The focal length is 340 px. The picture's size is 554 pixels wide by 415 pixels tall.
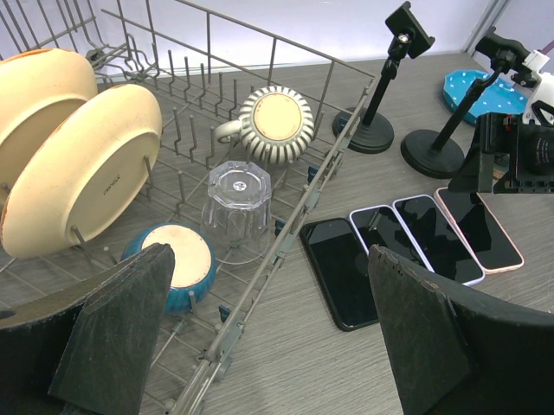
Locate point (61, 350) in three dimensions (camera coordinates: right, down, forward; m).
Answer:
(-0.046, 0.030, 0.071)

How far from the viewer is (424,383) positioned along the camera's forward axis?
0.312ft

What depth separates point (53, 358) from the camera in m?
0.069

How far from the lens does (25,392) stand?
0.210 ft

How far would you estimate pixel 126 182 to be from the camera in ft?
1.177

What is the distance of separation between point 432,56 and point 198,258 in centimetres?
80.4

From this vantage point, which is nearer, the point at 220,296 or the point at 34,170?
the point at 34,170

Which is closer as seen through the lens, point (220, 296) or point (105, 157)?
point (105, 157)

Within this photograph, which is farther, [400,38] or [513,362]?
[400,38]

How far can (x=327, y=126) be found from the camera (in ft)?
2.005

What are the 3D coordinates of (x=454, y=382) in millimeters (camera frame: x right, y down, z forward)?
(42, 41, 79)

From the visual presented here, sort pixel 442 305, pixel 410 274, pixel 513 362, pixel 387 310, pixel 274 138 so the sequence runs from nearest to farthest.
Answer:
pixel 513 362 → pixel 442 305 → pixel 410 274 → pixel 387 310 → pixel 274 138

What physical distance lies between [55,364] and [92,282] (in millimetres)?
31

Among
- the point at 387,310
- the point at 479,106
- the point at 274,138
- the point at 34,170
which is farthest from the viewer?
the point at 479,106

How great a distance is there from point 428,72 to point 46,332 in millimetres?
881

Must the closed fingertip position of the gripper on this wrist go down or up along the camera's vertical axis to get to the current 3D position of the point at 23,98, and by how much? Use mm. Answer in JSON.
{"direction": "up", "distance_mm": 111}

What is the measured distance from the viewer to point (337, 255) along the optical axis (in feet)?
1.458

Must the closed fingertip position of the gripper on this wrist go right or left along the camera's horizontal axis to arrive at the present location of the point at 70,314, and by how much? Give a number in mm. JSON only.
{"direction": "left", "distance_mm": 43}

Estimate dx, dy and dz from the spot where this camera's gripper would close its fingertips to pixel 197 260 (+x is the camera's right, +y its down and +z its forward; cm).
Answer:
(-6.8, 2.8, 15.4)

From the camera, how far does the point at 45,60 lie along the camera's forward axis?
0.946ft

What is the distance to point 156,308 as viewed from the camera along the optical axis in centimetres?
12.8

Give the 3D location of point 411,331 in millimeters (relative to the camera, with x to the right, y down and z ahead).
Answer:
(41, 37, 103)

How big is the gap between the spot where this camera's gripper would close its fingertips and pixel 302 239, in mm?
311

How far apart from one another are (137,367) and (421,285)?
0.093 meters

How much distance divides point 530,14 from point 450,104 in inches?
12.46

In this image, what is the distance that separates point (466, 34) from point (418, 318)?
39.42 inches

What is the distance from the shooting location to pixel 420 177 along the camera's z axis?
56.5cm
